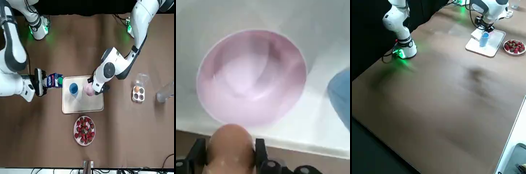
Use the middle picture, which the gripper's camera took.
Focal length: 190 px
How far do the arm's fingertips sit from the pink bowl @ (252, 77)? 11.0 centimeters.
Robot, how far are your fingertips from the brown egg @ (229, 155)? 1.9 centimeters.
